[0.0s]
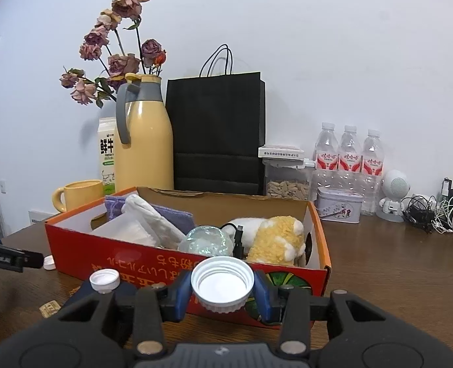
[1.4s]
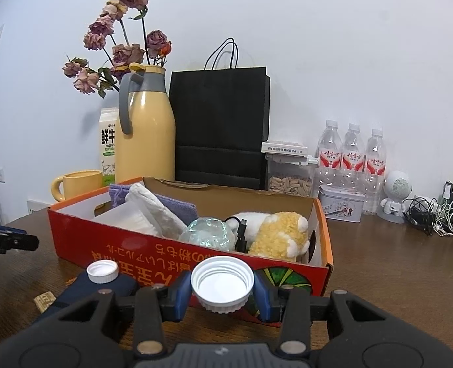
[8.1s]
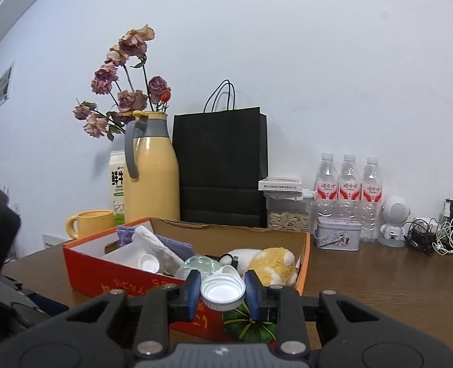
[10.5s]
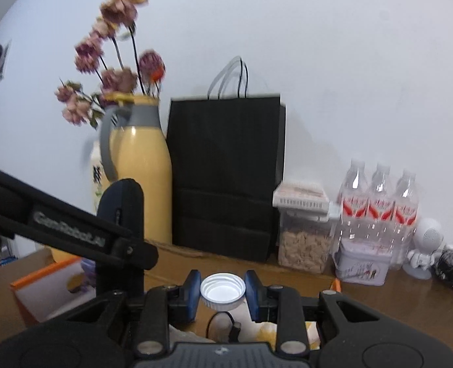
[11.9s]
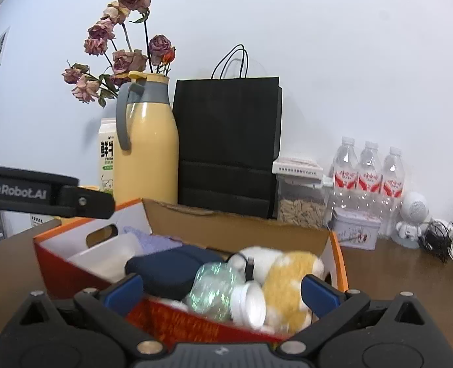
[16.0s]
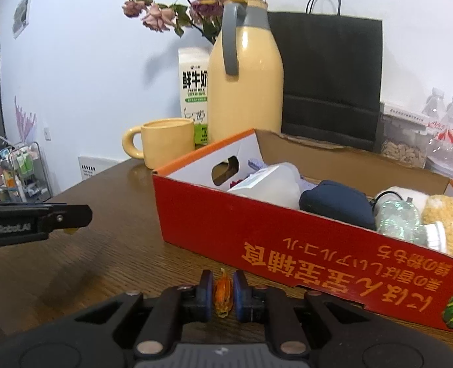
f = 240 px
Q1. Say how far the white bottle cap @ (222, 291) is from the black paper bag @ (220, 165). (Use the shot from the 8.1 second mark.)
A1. Roughly 0.503 metres.

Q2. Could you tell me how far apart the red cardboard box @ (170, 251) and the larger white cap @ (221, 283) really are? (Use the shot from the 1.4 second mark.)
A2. Roughly 0.084 metres.

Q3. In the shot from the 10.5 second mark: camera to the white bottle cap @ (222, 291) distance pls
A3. Roughly 0.120 metres.

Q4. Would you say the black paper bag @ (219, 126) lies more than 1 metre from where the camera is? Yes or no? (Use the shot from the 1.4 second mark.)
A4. No.

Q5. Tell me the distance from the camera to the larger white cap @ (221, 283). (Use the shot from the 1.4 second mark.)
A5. Roughly 0.122 metres.

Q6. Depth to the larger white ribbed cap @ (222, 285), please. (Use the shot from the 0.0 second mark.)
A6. Roughly 0.120 metres.

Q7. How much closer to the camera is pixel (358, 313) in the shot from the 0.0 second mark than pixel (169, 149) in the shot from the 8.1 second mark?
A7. 0.484 metres.

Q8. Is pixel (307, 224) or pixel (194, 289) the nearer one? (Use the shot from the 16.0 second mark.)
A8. Pixel (194, 289).

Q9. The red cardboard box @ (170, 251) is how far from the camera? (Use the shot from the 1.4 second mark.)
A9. Roughly 0.193 metres.

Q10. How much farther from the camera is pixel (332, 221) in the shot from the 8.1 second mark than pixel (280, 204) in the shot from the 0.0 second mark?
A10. 0.127 metres.

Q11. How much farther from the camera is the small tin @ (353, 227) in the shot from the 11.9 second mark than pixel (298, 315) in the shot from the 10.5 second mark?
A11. 0.367 metres.

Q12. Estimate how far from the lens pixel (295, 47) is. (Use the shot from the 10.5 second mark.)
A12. Roughly 0.501 metres.

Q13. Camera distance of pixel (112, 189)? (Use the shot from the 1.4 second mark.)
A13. Roughly 0.323 metres.

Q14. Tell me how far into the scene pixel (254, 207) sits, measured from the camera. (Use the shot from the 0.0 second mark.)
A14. Roughly 0.399 metres.

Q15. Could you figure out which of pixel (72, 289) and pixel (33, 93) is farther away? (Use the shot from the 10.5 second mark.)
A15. Pixel (33, 93).

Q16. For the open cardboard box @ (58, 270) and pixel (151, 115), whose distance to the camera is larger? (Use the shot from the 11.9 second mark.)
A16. Pixel (151, 115).

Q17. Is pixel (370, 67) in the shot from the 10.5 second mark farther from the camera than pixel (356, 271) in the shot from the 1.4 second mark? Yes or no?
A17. Yes.

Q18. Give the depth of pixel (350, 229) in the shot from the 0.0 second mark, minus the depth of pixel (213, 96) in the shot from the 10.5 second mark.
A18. -0.132 metres.

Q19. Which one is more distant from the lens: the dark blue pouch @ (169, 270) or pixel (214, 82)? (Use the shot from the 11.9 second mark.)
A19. Pixel (214, 82).

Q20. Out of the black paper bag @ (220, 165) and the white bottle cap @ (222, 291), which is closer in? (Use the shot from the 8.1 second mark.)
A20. The white bottle cap.

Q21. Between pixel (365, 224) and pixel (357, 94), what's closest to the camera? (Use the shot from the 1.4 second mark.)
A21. Pixel (365, 224).

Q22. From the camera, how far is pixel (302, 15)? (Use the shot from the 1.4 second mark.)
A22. Roughly 0.548 metres.

